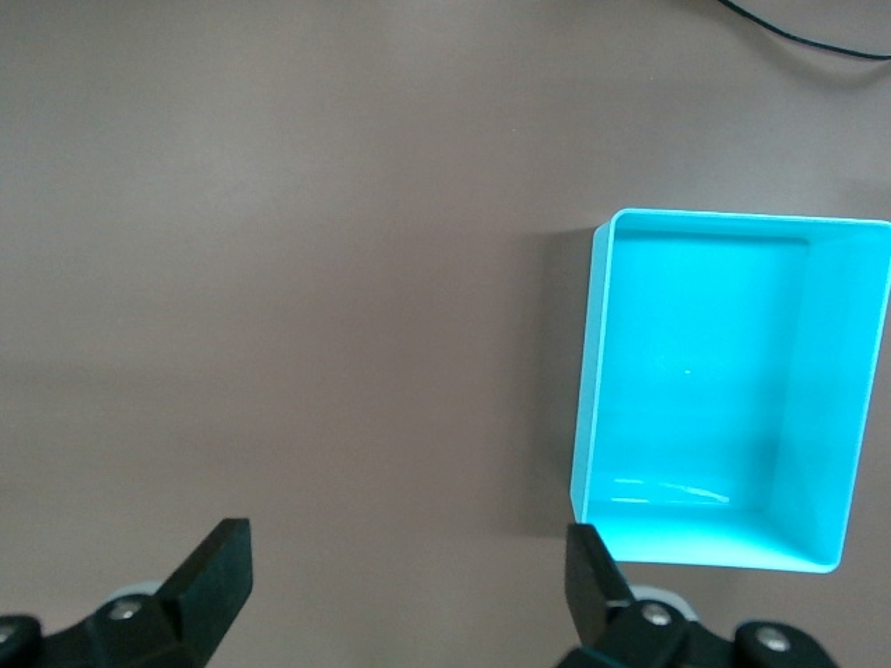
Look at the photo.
Distance between end-effector fingertips and the cyan bin at column 593, row 402? Tell me briefly. Answer: Around 34.9 cm to the cyan bin at column 593, row 402.
